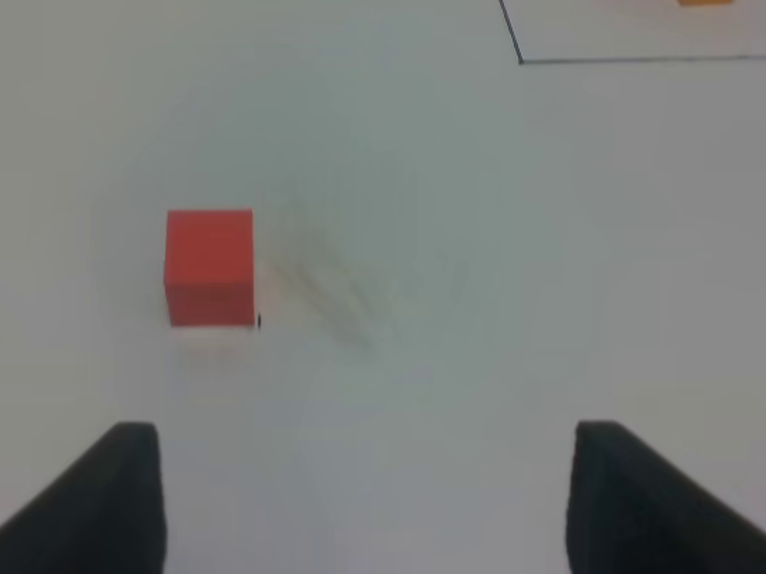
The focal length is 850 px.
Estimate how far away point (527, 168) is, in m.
0.486
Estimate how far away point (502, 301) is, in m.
0.432
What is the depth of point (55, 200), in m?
0.450
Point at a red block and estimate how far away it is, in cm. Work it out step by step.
Position in the image: (209, 255)
Opposite edges: (209, 212), (209, 325)
Apparent size = 325 - 212 = 113 px
Real size ≈ 5.5 cm
Distance = focal length * real size / apparent size = 850 * 5.5 / 113 = 41.4 cm
